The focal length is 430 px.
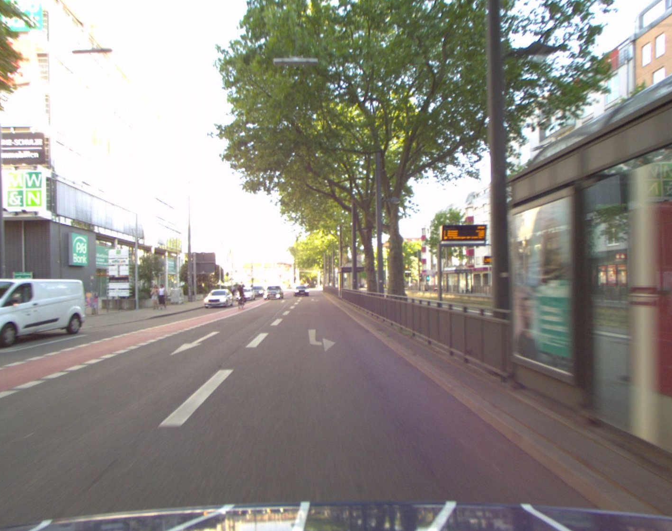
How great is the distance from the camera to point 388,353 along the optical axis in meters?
9.87

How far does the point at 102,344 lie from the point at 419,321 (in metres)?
9.49

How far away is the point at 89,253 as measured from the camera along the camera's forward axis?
1438 inches

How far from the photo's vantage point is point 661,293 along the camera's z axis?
3.52 metres

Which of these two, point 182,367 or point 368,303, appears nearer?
point 182,367

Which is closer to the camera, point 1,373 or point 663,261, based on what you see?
point 663,261

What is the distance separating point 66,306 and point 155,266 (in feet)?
60.5

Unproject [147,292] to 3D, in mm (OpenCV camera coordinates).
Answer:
(-14029, 1989, 30641)

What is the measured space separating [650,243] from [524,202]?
192cm

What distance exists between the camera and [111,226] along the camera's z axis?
40378 mm

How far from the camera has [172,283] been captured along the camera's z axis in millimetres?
65193

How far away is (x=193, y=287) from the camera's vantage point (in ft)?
130

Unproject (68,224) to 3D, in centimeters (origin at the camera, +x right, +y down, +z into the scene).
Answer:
(-2169, -328, 3336)

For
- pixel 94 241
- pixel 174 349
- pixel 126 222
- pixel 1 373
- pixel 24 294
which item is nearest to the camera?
pixel 1 373

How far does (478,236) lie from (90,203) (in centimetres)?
3373

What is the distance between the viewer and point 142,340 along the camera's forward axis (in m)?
13.1

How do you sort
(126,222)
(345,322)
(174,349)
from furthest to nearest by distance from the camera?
(126,222), (345,322), (174,349)

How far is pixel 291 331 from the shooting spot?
15.0m

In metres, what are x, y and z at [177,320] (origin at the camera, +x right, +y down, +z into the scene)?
(-8.54, 2.93, 22.24)

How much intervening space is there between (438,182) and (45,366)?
32.4 meters

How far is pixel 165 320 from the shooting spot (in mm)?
22592

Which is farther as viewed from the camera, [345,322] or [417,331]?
[345,322]

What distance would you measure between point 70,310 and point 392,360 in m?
12.0
